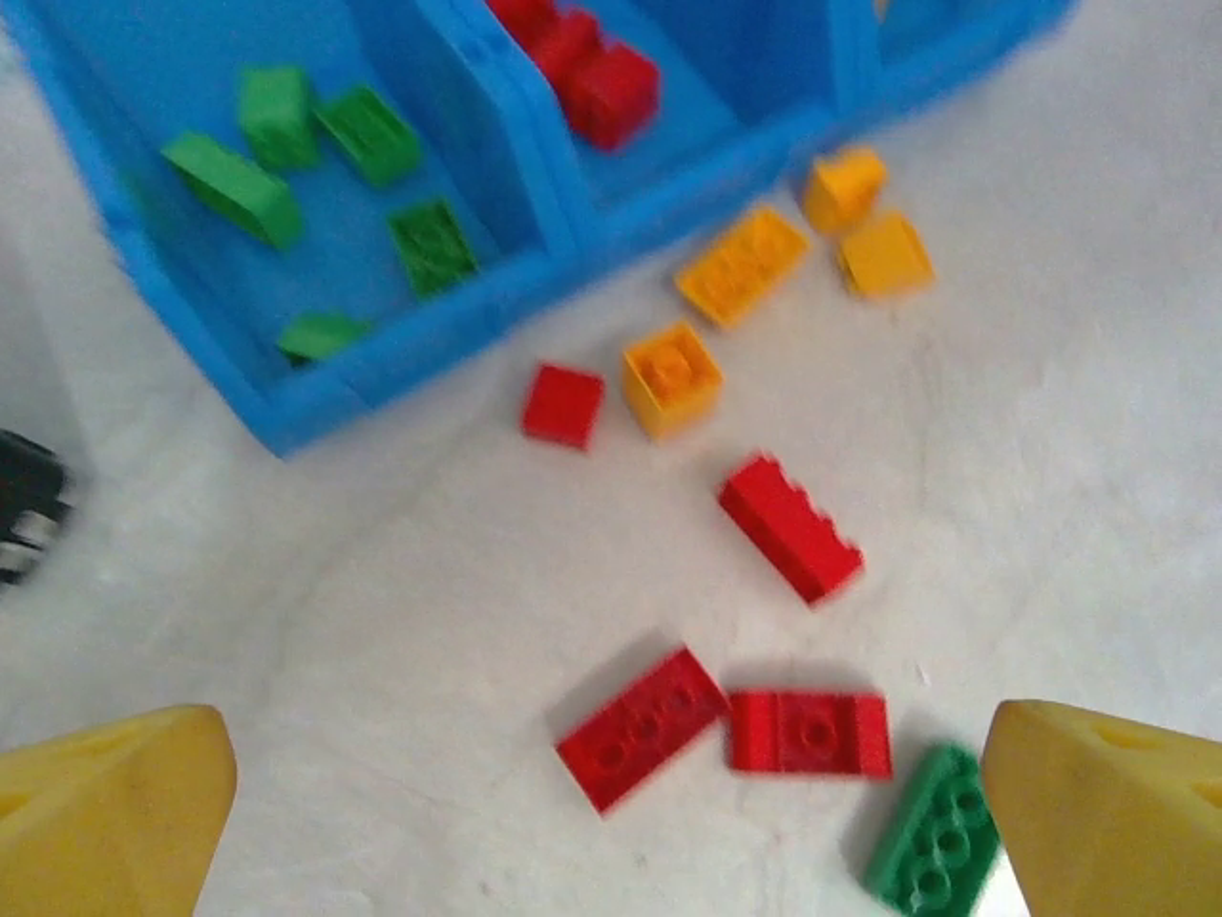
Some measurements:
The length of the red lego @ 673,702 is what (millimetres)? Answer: It's about 63 millimetres long.
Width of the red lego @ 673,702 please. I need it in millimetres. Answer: My estimate is 29 millimetres.
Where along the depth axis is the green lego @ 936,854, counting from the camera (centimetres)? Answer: Somewhere near 27.1 centimetres.
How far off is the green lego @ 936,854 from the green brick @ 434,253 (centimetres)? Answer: Straight line: 32.7 centimetres.
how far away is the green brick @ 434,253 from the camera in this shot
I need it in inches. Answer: Maybe 14.0 inches.
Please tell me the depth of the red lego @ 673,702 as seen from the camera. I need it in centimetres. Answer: It's roughly 28.9 centimetres from the lens.
